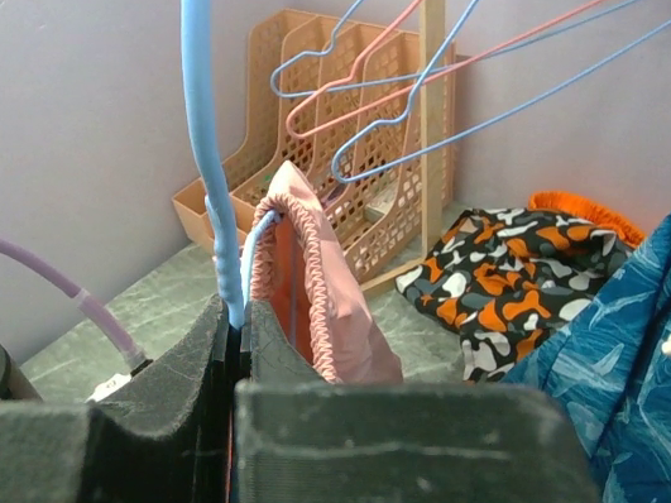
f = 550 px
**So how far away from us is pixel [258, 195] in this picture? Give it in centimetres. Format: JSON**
{"answer_cm": 92.2}

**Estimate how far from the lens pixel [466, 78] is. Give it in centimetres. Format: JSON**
{"answer_cm": 78.8}

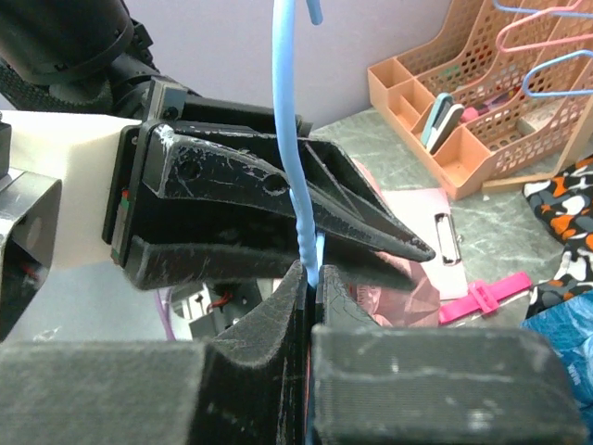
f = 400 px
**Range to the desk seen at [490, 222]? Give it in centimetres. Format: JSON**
{"answer_cm": 66.6}

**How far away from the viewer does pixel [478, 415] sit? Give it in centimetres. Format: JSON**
{"answer_cm": 2.8}

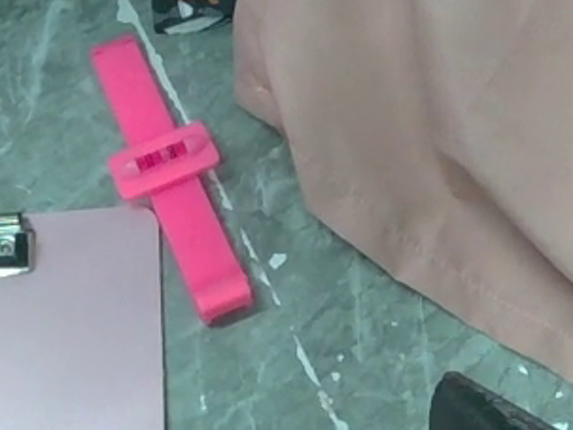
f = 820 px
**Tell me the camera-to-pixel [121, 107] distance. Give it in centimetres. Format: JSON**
{"answer_cm": 40.6}

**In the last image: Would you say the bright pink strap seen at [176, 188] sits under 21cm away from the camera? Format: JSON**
{"answer": false}

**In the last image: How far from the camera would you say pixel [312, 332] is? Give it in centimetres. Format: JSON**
{"answer_cm": 36.5}

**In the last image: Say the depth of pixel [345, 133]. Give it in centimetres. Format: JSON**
{"answer_cm": 36.4}

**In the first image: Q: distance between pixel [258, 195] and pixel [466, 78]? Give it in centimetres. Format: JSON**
{"answer_cm": 37.0}

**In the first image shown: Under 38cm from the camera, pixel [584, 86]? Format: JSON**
{"answer": false}

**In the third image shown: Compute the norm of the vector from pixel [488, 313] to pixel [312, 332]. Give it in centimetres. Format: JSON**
{"answer_cm": 7.9}

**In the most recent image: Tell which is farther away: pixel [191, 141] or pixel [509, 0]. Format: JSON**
{"answer": "pixel [191, 141]"}

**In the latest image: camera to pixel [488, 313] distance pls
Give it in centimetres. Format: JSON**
{"answer_cm": 36.9}

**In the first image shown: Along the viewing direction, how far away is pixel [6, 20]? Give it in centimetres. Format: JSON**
{"answer_cm": 61.0}

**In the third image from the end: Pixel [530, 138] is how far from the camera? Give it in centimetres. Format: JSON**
{"answer_cm": 77.8}

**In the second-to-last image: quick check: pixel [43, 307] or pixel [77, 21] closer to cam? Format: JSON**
{"answer": "pixel [77, 21]"}

